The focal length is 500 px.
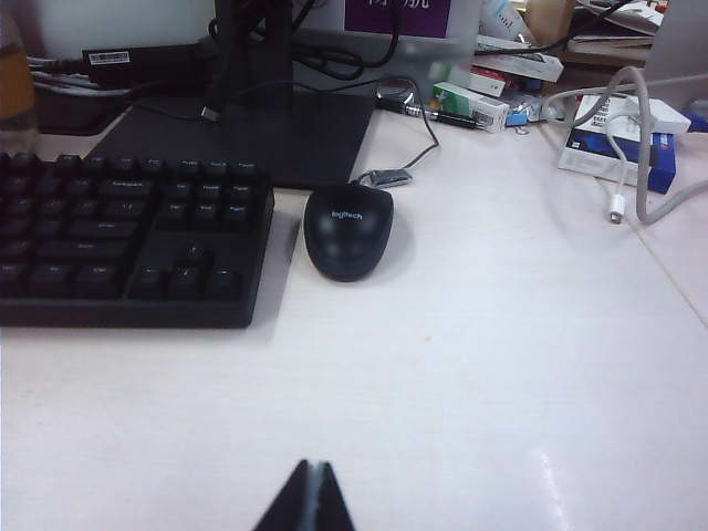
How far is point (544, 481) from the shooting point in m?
0.227

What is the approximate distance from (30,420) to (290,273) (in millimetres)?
160

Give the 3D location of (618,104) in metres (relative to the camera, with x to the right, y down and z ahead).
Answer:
(0.291, -0.185, 0.575)

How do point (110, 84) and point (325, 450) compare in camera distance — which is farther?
point (110, 84)

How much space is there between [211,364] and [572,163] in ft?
1.245

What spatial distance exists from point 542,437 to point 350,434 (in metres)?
0.094

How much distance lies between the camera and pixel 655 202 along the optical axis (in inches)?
17.48

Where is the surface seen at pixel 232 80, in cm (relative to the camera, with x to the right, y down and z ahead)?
(-13.1, -18.7, 50.6)

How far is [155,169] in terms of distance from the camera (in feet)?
1.140

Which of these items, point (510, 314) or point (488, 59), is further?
point (488, 59)

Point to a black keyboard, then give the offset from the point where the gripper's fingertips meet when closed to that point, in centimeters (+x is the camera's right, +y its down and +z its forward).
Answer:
(123, 238), offset (-13.2, -5.5, 20.2)

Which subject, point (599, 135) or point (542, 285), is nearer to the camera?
point (542, 285)

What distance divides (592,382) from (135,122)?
453 mm

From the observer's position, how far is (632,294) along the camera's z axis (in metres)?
0.337

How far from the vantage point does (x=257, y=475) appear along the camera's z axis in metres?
0.221

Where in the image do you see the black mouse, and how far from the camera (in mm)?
(346, 229), 326 mm

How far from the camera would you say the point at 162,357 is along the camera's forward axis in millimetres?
270

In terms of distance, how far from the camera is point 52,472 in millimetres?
216

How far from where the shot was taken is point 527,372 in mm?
277
